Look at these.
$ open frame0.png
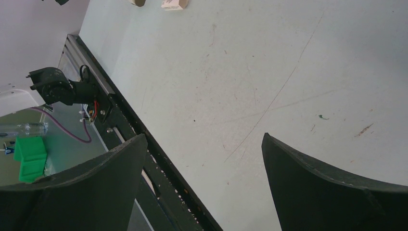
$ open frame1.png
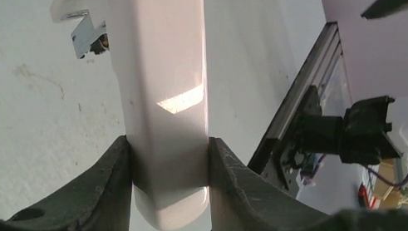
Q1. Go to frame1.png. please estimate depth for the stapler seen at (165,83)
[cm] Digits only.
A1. 11.6

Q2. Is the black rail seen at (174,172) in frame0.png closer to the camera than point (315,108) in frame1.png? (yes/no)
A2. Yes

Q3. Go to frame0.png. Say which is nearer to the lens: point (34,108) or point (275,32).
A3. point (275,32)

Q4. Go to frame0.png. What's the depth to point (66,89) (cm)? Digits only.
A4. 51.5

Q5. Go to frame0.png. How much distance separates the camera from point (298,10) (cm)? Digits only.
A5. 29.2

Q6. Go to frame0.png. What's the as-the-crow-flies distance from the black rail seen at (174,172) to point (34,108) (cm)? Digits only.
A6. 75.7

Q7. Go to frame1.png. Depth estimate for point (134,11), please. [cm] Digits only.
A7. 10.3

